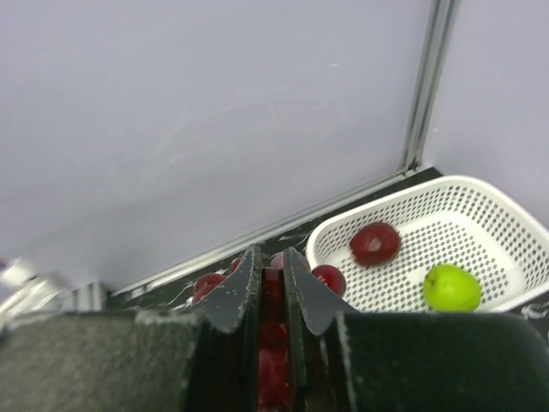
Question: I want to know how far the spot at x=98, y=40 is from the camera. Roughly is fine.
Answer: 393 millimeters.

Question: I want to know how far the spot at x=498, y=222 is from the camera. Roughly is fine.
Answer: 581 millimeters.

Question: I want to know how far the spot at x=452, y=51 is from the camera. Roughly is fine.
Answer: 579 millimeters.

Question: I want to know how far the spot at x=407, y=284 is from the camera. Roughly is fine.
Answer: 573 millimeters.

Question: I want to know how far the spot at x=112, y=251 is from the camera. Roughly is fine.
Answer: 625 millimeters.

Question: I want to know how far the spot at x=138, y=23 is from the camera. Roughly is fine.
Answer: 398 millimeters.

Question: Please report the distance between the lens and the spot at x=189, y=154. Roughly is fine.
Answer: 549 millimeters.

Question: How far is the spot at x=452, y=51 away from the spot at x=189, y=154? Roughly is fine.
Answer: 487 millimeters.

